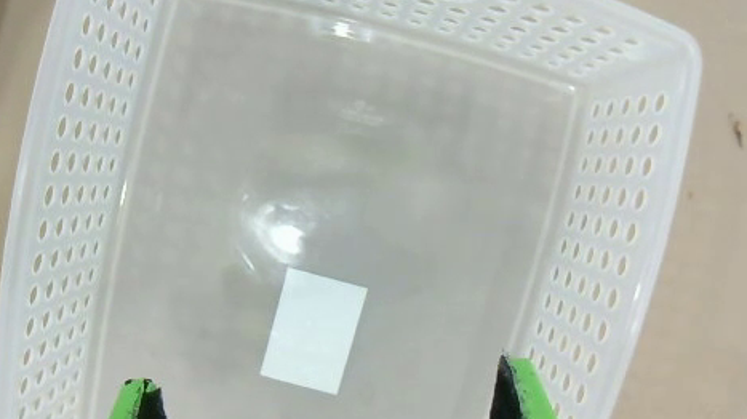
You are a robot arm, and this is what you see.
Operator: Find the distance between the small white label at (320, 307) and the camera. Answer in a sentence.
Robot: The range from the camera to the small white label at (320, 307) is 25.3 centimetres.
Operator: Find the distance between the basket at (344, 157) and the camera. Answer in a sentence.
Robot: The range from the camera to the basket at (344, 157) is 24.4 centimetres.
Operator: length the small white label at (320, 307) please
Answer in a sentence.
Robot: The estimate for the length of the small white label at (320, 307) is 5.0 centimetres.
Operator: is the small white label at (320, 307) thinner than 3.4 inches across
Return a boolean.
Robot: True
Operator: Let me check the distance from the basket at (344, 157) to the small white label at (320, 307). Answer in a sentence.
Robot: Measured in 3D, the distance from the basket at (344, 157) to the small white label at (320, 307) is 6.6 centimetres.
